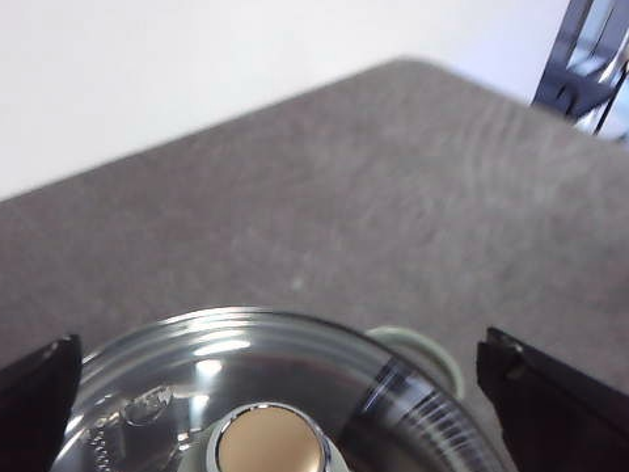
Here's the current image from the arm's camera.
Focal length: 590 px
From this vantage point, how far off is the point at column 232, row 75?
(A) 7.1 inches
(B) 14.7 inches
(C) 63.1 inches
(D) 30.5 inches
(D) 30.5 inches
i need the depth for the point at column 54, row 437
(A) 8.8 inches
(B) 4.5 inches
(B) 4.5 inches
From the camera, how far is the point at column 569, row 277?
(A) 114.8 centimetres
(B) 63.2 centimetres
(B) 63.2 centimetres
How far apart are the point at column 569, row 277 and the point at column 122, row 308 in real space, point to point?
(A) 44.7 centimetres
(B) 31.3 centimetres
(A) 44.7 centimetres
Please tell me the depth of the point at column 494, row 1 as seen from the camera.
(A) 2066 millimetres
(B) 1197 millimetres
(B) 1197 millimetres
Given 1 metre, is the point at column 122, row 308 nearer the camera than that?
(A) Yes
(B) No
(A) Yes
